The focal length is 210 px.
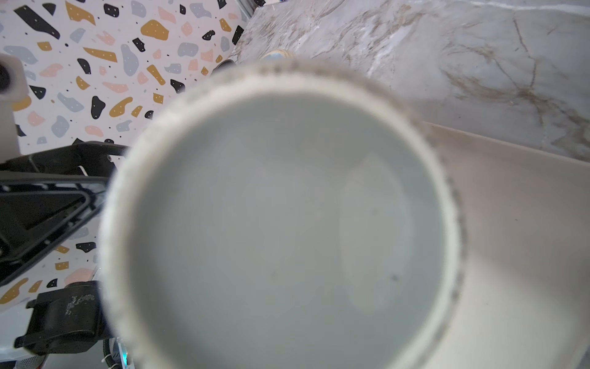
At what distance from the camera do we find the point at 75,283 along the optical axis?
0.356 m

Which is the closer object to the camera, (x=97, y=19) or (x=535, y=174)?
(x=535, y=174)

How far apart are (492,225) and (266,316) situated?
0.234 m

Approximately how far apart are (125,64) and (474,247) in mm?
747

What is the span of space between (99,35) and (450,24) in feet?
2.271

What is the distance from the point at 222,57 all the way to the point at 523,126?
28.13 inches

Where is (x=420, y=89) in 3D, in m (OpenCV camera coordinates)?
(0.168, -0.114, 0.268)

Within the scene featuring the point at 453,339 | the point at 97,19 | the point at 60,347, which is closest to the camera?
the point at 453,339

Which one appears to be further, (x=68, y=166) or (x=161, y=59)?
(x=161, y=59)

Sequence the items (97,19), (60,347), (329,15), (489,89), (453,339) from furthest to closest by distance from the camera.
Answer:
(97,19), (329,15), (60,347), (489,89), (453,339)

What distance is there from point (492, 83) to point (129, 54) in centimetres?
71.7

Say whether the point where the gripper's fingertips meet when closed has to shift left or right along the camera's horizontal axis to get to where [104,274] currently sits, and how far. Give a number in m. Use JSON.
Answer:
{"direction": "left", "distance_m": 0.050}

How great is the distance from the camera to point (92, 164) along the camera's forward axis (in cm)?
21.5

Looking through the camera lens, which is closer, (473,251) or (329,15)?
(473,251)

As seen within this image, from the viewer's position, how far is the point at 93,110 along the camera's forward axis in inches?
20.00

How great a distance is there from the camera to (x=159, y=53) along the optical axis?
55.4 centimetres

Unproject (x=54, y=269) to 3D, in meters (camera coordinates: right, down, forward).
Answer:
(-0.635, 0.216, 0.554)

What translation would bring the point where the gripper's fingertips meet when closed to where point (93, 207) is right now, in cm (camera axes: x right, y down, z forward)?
(-13.4, -3.6, 4.4)

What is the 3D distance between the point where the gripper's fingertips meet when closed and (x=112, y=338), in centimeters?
49.5

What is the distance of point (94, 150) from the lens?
0.213 meters

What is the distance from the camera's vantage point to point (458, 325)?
17.8cm

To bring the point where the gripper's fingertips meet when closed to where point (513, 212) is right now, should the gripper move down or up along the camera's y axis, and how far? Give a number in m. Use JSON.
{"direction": "up", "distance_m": 0.026}

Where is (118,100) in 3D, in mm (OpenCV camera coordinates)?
(-445, -199, 532)

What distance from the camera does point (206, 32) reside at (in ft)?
1.988

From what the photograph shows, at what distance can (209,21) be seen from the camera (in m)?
0.601

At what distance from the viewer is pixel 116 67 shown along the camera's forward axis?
0.509 metres

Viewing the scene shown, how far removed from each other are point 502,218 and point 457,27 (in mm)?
237
